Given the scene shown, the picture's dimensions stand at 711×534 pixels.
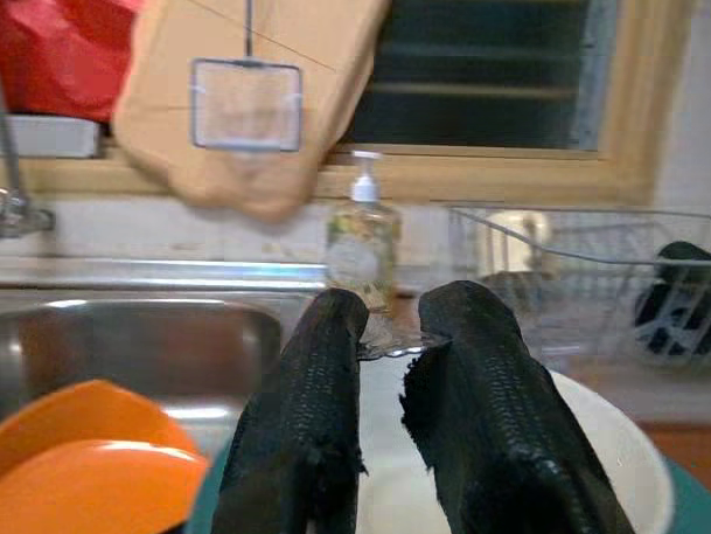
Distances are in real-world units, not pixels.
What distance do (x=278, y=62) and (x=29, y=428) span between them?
0.46 meters

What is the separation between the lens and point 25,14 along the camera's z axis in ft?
1.91

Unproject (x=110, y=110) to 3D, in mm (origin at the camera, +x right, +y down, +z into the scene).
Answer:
(-325, -207, 612)

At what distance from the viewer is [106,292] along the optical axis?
57.4 centimetres

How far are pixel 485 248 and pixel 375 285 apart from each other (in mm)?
134

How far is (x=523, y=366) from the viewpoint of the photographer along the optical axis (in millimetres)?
68

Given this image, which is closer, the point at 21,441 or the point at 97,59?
the point at 21,441

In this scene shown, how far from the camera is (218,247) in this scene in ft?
2.05

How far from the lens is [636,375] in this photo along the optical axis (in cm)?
38.9

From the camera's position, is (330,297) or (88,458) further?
(88,458)

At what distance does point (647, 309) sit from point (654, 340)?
0.03 meters

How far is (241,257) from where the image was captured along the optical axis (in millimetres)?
627

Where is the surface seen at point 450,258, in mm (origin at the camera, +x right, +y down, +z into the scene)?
(125, -11, 624)

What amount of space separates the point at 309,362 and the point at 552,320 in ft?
1.45

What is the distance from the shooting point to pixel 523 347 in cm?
7.5

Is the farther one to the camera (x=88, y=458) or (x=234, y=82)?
(x=234, y=82)

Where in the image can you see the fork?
(384, 346)

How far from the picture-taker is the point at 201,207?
61.0cm
